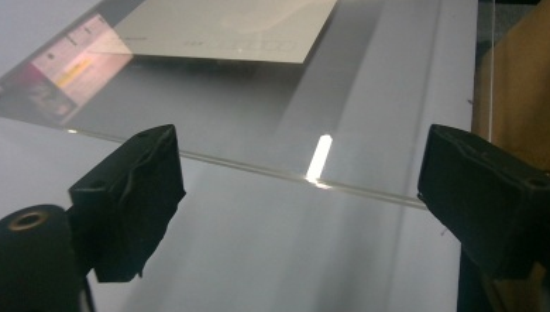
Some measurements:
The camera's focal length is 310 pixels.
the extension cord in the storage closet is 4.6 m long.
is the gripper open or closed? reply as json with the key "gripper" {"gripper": "open"}
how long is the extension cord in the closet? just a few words 4.6 m long
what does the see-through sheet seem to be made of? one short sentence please it looks like clear plastic or glass.
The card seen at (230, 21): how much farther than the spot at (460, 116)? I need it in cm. I'd say 8.5 cm.
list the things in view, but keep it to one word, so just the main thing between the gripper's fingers panel
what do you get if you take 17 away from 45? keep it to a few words it's 28
